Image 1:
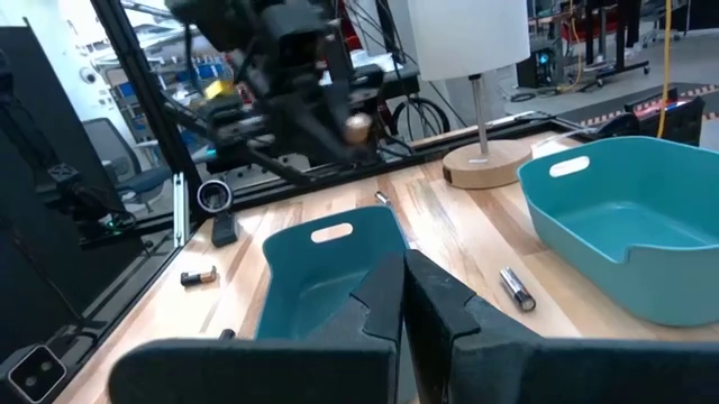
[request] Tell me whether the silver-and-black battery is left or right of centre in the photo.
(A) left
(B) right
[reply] (B) right
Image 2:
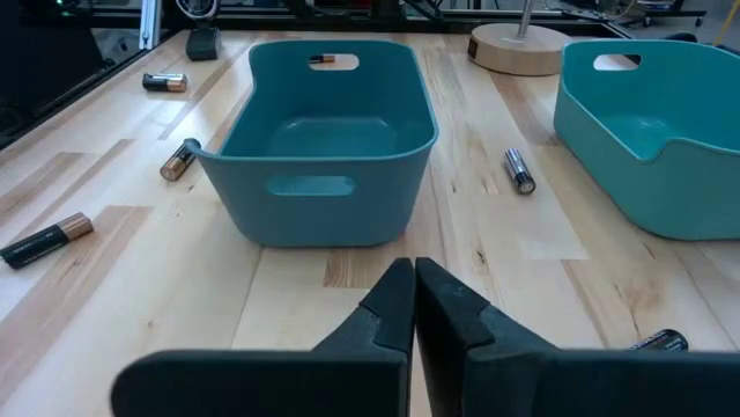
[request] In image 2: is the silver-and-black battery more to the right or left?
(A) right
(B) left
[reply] (A) right
